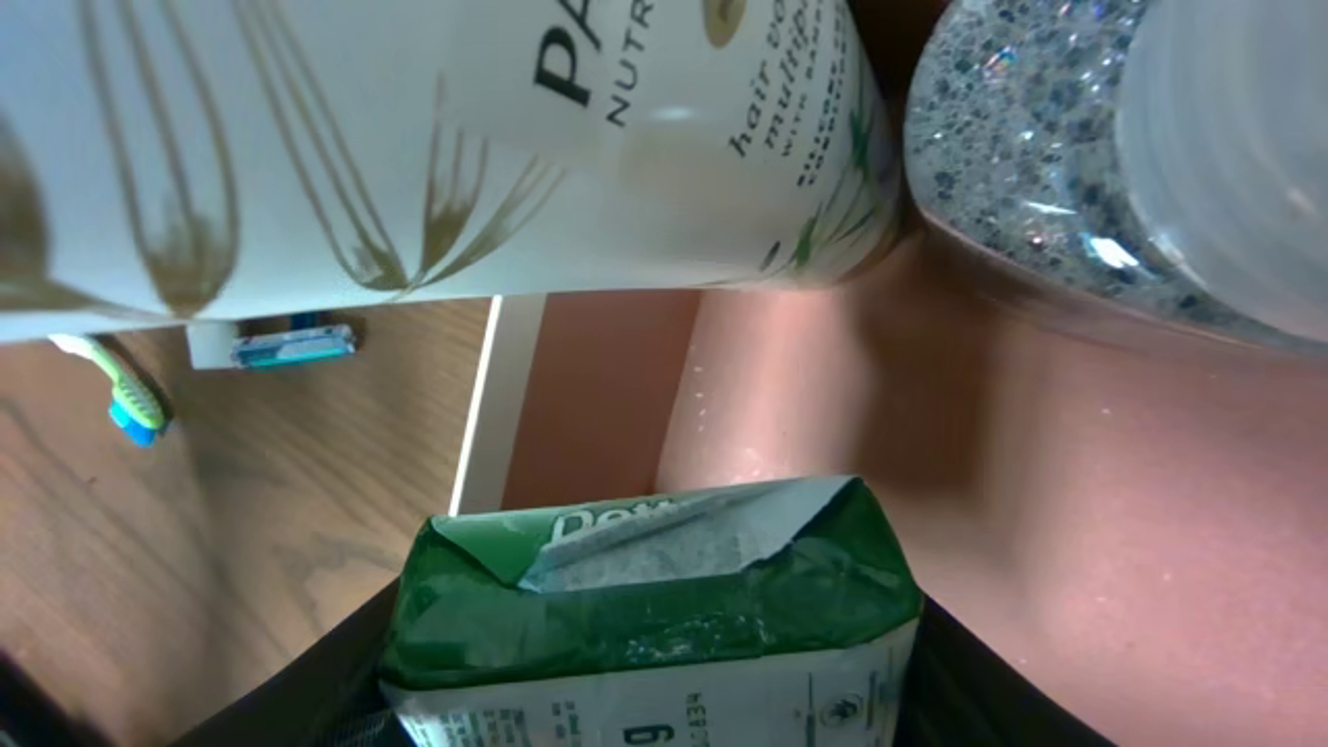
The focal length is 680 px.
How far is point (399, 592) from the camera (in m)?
0.074
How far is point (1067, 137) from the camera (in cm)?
6.7
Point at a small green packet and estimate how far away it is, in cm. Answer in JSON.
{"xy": [689, 619], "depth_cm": 6.8}
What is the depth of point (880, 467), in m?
0.175
